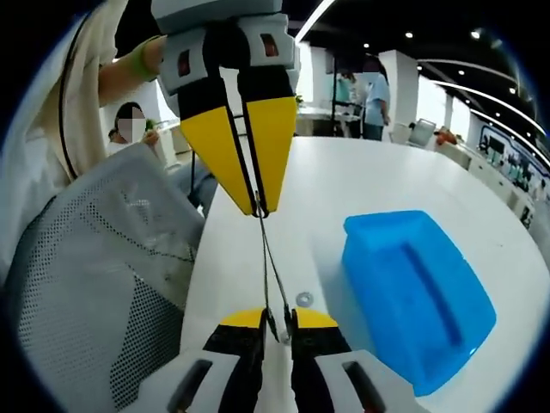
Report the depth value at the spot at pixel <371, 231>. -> Roughly 173 millimeters from the viewpoint.
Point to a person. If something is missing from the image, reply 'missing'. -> <375, 112>
